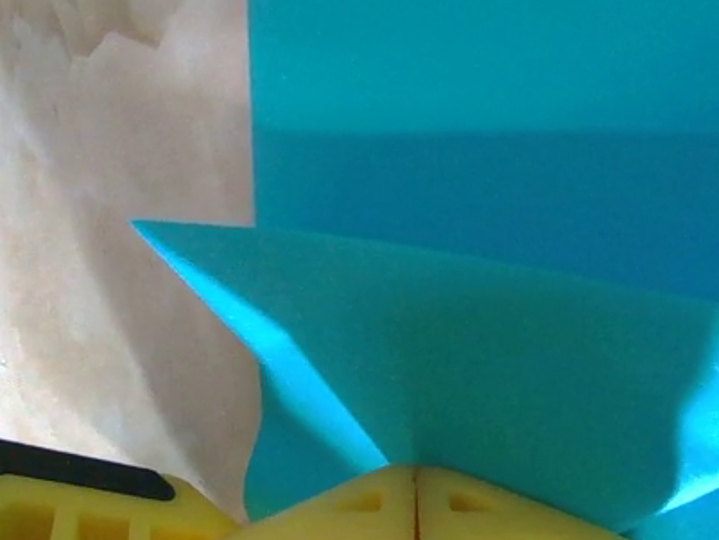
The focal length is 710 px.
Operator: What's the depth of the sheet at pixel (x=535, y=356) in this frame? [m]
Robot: roughly 0.077 m
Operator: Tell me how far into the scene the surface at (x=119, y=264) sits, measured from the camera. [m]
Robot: roughly 0.149 m
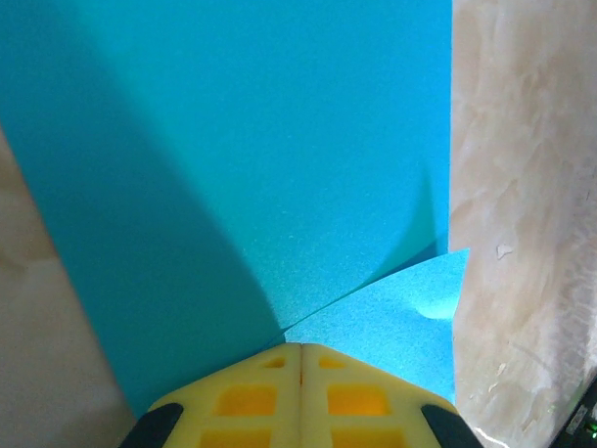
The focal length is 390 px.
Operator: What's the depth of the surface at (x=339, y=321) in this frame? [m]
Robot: roughly 0.101 m
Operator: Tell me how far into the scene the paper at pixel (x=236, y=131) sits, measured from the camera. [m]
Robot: roughly 0.071 m
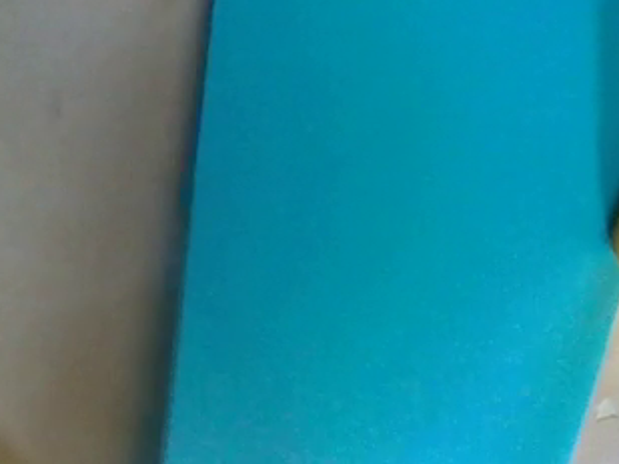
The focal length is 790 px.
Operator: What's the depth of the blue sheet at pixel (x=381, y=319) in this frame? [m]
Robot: roughly 0.104 m
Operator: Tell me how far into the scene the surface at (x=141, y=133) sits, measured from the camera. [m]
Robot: roughly 0.072 m
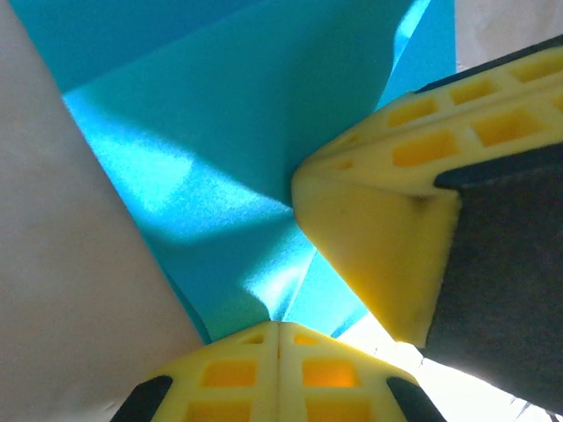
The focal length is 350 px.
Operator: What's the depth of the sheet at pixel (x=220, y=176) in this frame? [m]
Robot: roughly 0.071 m
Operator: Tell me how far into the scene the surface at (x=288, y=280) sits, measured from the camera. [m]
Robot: roughly 0.090 m
